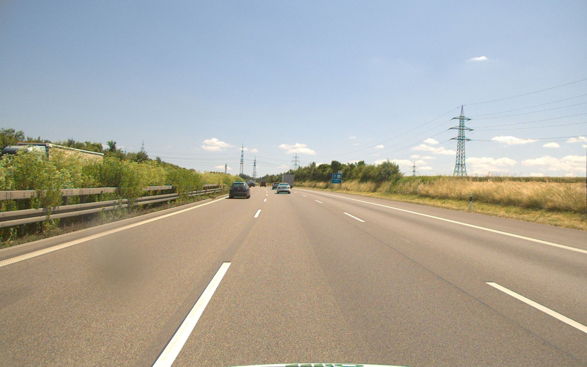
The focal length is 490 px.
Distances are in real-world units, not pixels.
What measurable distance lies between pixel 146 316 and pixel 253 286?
1971 millimetres

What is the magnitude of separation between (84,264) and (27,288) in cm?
204

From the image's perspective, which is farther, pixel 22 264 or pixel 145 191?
pixel 145 191

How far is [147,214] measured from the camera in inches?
772

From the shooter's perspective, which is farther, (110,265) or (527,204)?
(527,204)

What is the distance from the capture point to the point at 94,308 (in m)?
5.85

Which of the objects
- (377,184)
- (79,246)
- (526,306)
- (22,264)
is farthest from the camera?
(377,184)

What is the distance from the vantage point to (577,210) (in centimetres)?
2374

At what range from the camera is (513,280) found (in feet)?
25.7

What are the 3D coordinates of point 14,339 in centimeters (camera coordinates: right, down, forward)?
(-269, 144, 468)

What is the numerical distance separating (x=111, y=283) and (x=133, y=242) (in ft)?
16.4

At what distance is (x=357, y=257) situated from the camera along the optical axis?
9.99 metres

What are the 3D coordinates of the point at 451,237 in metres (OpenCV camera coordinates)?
(4.39, 1.56, 14.19)

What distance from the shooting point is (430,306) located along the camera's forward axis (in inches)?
240

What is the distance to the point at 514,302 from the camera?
6.38 metres

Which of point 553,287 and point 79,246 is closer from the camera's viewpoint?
point 553,287

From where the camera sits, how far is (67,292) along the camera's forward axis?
6524 mm

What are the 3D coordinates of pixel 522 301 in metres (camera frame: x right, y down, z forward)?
(2.94, 1.51, 6.48)

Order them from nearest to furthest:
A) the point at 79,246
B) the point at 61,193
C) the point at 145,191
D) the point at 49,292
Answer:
the point at 49,292 → the point at 79,246 → the point at 61,193 → the point at 145,191

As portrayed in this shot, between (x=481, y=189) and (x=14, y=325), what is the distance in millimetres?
34748

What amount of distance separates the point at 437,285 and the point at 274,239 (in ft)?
20.5

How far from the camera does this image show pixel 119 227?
1538cm

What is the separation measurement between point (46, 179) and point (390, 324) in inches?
409
